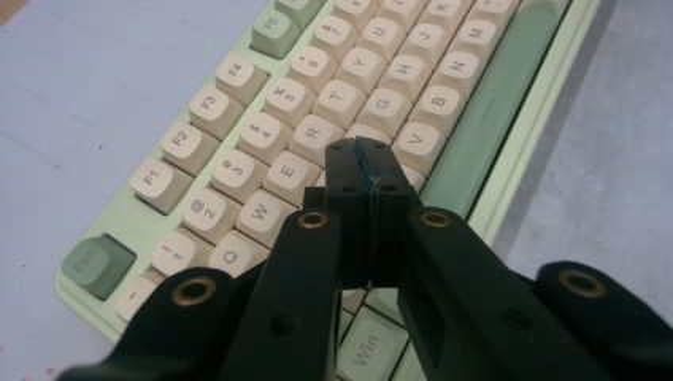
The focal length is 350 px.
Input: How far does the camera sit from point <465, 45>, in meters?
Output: approx. 0.143 meters
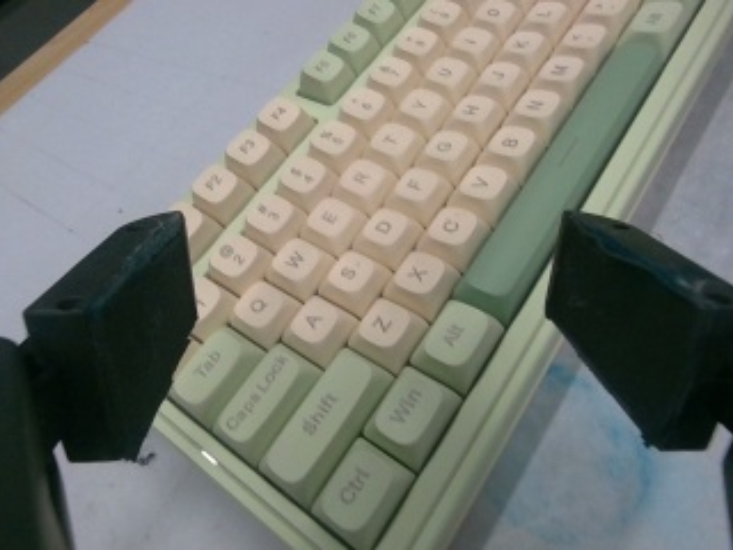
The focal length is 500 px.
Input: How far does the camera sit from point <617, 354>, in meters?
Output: approx. 0.087 meters
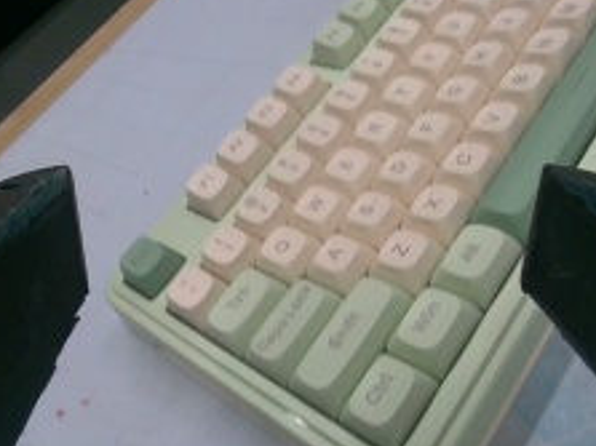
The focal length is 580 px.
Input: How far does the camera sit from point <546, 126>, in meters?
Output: approx. 0.183 meters
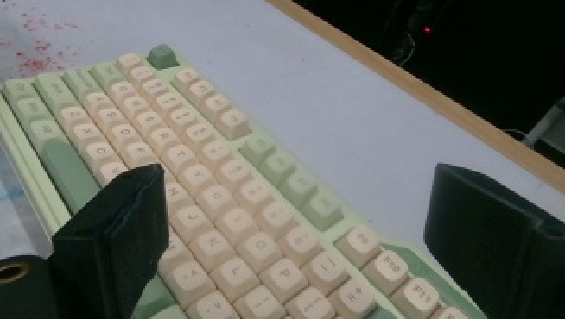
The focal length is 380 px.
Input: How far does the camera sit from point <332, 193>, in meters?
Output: approx. 0.218 meters
